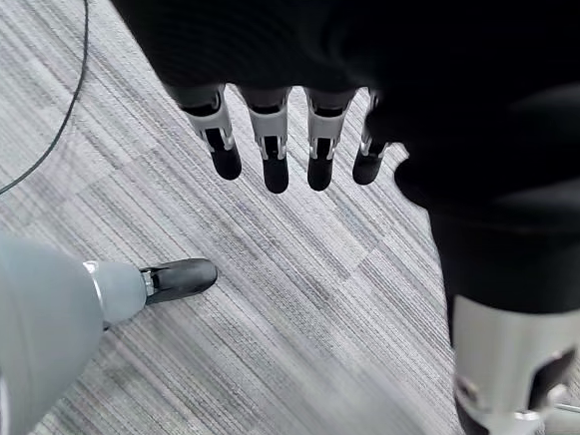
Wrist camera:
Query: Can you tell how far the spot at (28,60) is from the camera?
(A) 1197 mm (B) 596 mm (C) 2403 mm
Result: B
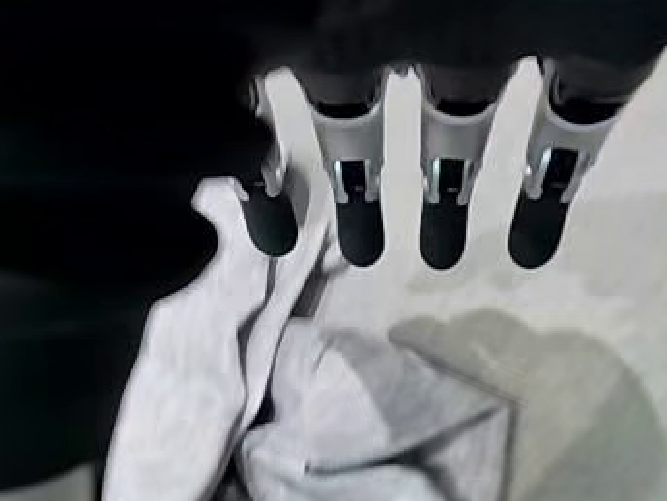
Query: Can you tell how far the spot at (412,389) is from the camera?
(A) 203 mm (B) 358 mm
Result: A
